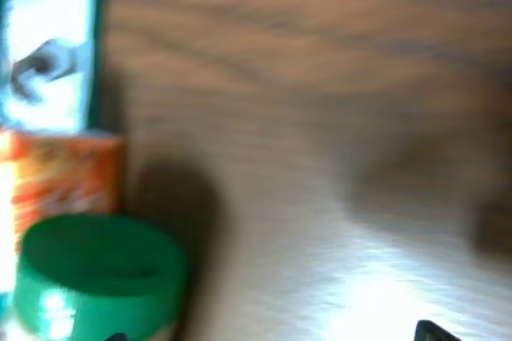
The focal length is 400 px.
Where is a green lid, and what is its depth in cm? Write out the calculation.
Pixel: (101, 272)
Opposite edges: (17, 274), (182, 290)
Apparent size = √((182 − 17)² + (290 − 274)²) = 166 px
Actual size ≈ 6.0 cm
Distance from the camera = focal length × actual size / apparent size = 400 × 6.0 / 166 = 14.5 cm
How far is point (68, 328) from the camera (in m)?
0.139
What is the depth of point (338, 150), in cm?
13.4
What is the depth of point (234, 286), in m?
0.170
